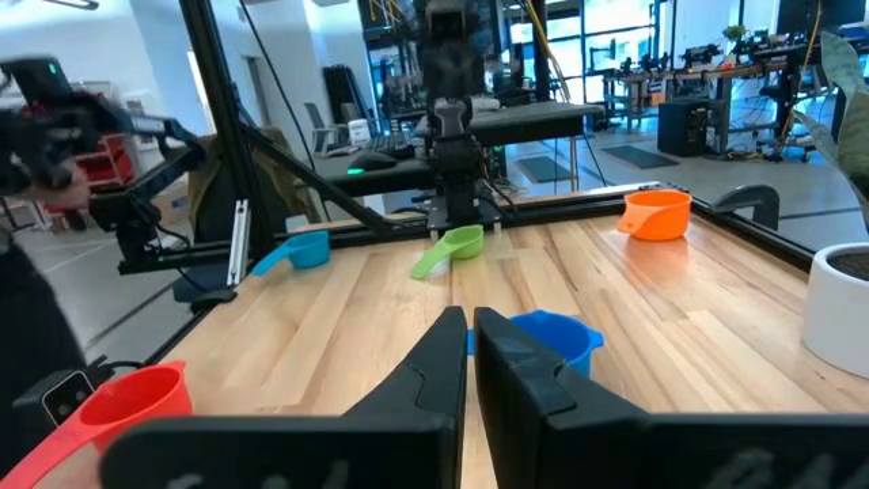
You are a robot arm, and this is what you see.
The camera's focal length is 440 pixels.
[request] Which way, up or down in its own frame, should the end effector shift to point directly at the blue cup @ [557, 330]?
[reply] The gripper should go down.
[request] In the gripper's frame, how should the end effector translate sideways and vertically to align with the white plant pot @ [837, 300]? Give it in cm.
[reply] You'd move 29.4 cm right and 9.7 cm down.
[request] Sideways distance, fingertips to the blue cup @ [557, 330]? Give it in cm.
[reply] About 9.5 cm right.
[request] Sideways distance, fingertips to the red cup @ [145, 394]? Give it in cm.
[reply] About 25.5 cm left.
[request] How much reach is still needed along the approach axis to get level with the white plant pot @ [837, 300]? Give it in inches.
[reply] 7.8 in ahead.
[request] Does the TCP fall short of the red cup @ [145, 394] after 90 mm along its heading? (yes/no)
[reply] Yes
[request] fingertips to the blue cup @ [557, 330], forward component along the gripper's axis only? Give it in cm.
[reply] I'd say 22.7 cm.
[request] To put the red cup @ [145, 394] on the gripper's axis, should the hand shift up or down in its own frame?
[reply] The gripper should go down.
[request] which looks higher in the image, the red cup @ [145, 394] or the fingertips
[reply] In the image, the fingertips appear higher than the red cup @ [145, 394].
